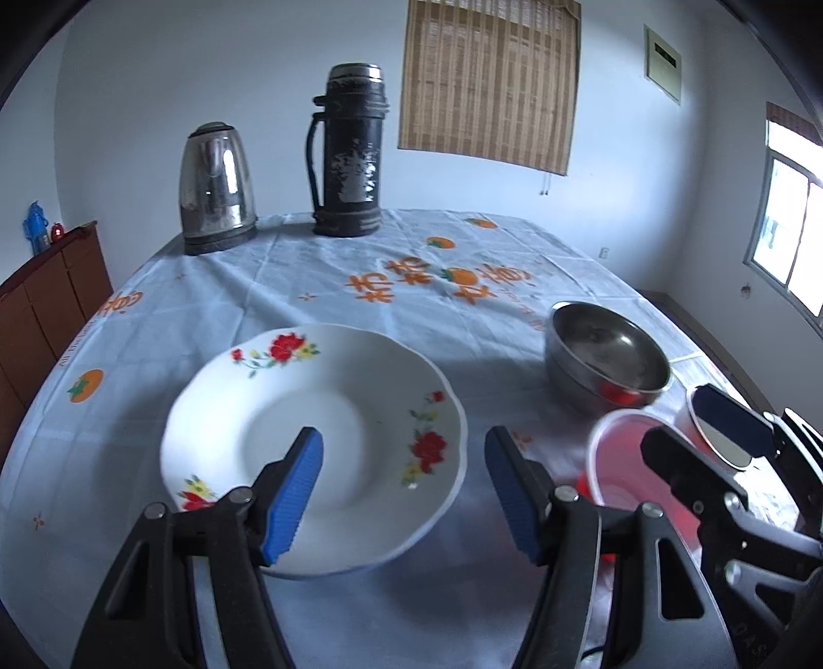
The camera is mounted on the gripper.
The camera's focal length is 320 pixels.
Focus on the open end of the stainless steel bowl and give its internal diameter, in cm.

11

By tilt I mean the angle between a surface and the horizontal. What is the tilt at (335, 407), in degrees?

9

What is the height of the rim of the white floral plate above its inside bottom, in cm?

3

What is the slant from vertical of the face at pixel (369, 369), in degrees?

54

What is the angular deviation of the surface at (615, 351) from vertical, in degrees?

64

